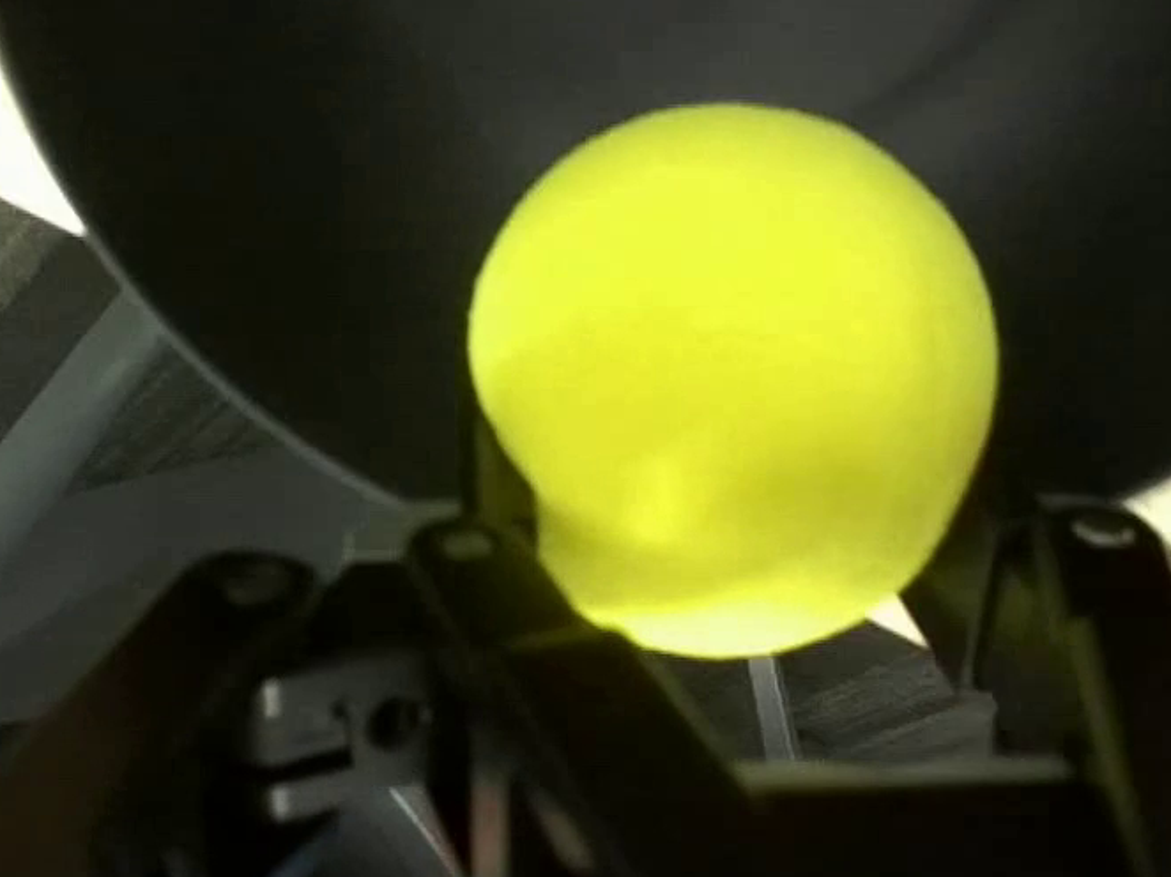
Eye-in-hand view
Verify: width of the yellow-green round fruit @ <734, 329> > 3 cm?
Yes.

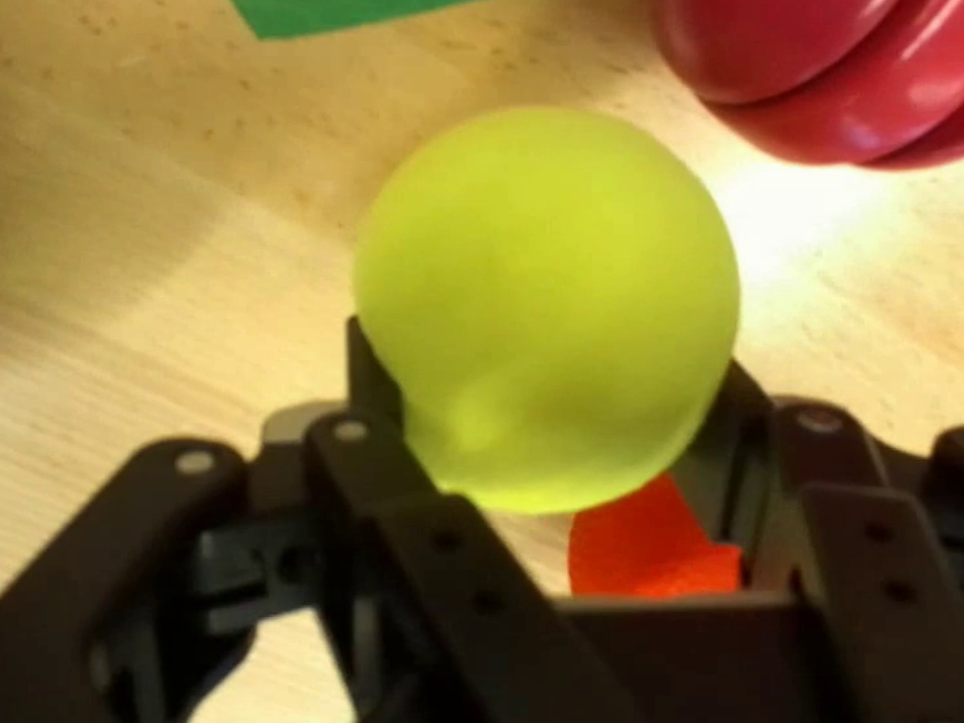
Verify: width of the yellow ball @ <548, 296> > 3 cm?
Yes.

